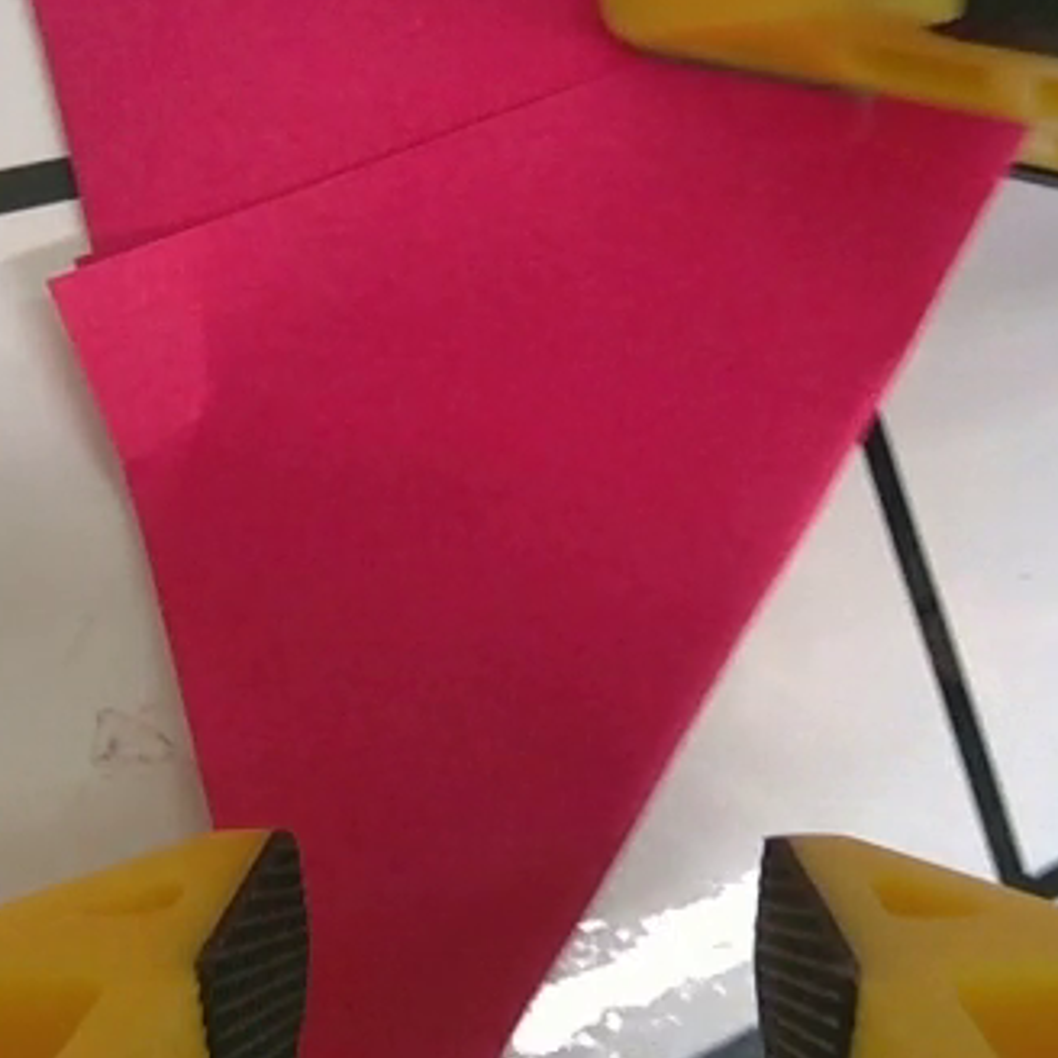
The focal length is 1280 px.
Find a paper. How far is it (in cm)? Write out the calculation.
Pixel: (488, 324)
Endpoints: (114, 430), (925, 298)
Span in the image = sqrt((925 - 114)^2 + (430 - 298)^2) = 822 px
Physical span ≈ 7.6 cm
Depth = focal length * physical span / span in the image = 1280 * 7.6 / 822 = 11.8 cm
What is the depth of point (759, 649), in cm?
13.4
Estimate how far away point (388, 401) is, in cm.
11.9
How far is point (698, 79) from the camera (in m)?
0.124
